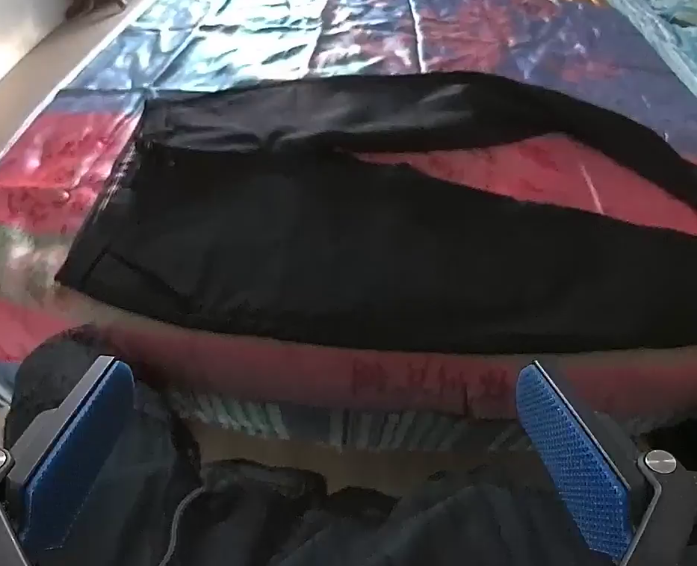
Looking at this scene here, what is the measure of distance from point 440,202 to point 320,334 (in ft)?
0.654

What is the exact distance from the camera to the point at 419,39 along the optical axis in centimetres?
77.8

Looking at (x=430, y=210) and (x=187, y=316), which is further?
(x=430, y=210)

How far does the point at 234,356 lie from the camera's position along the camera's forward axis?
411 mm

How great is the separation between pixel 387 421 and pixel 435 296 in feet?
0.498

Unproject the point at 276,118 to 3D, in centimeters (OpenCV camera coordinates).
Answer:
(-9.4, -21.6, 57.8)

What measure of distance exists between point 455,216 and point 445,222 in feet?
0.047

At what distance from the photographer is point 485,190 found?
1.646ft

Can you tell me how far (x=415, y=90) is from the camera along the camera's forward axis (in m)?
0.634

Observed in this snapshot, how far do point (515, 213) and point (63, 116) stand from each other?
70.1 centimetres

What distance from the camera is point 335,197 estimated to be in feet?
1.596

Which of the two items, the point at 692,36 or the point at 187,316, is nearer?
the point at 187,316

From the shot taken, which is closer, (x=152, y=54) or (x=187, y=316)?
(x=187, y=316)

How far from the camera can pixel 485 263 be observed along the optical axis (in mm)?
447

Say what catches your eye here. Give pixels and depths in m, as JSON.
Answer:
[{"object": "shiny patchwork cover", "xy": [403, 35], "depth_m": 0.786}]

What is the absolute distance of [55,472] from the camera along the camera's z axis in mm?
72

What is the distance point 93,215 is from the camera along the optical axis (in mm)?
479

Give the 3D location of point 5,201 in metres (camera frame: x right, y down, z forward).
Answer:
(-0.479, -0.101, 0.510)
